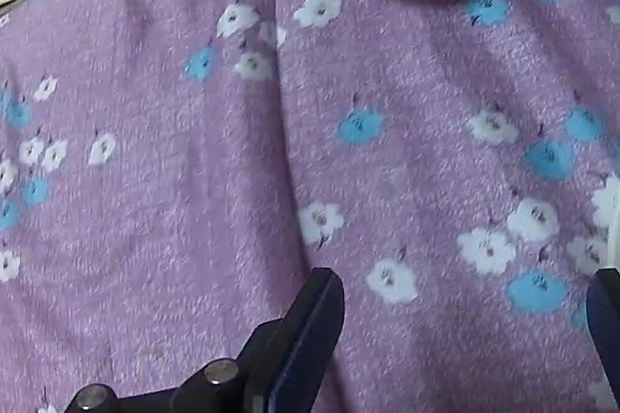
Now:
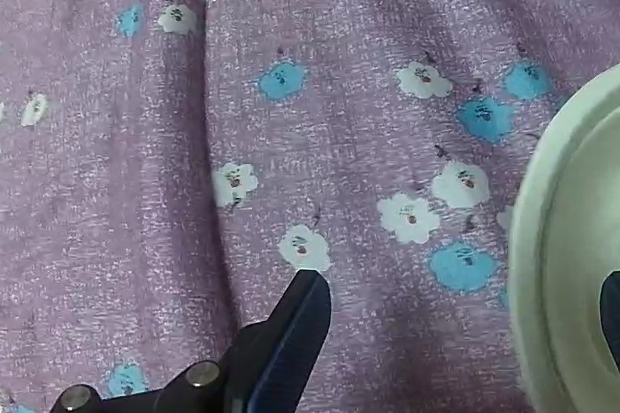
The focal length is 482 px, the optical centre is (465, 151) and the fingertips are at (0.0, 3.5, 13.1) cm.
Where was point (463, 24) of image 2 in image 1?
[524, 73]
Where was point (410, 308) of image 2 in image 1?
[492, 330]
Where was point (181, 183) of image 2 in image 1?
[273, 222]
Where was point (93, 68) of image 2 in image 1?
[163, 111]
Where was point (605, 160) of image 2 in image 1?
out of view
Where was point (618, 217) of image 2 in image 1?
out of view
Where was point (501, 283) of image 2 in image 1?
[572, 304]
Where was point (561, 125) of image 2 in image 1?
out of view
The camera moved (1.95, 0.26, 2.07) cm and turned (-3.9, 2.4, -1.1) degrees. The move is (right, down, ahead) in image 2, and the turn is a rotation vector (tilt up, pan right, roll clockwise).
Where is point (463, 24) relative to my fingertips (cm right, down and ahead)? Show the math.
In image 1: (524, 73)
Lens distortion: small
Corrected for the turn = (524, 73) rotated by (3.9, -2.4, 1.1) degrees = (506, 40)
Shift in x = 506 − 463 = 43 px
Pixels from centre = 506 − 465 = 41 px
Depth = (focal length × move right − pixels from centre × move ahead) ÷ shift = (482 × 1.95 − 41 × 2.07) ÷ 43 = (939.9 − 84.87) ÷ 43 = 855.03 ÷ 43 = 19.9 cm
Right of the camera ≈ -0.1 cm
Down from the camera ≈ -5.4 cm
From the fingertips = (right, down, depth) − fingertips = (-0.1, -5.4, 19.9) − (0.0, 3.5, 13.1) = (-0.1, -8.9, 6.8) cm
Would the fingertips close on that exact spot? no
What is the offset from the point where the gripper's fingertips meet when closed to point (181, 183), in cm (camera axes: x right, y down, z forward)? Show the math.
In image 1: (273, 222)
Lens distortion: too large to triangulate
Depth ≈ 15.6 cm
Right of the camera ≈ -10.5 cm
Down from the camera ≈ 1.2 cm
From the fingertips = (right, down, depth) − fingertips = (-10.5, 1.2, 15.6) − (0.0, 3.5, 13.1) = (-10.5, -2.3, 2.5) cm
Would the fingertips close on that exact spot? no
